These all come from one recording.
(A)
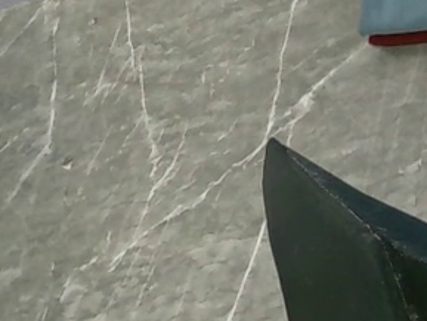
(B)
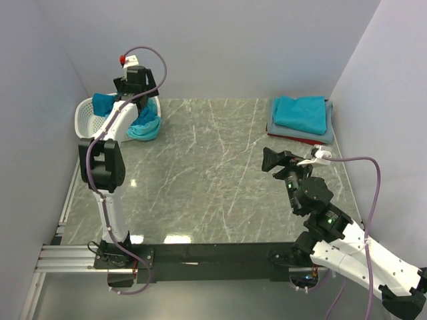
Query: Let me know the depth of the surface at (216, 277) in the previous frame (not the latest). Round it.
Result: about 0.45 metres
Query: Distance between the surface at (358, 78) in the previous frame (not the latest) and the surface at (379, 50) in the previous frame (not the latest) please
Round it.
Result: about 0.03 metres
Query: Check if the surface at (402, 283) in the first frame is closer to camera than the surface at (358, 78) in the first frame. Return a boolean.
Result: true
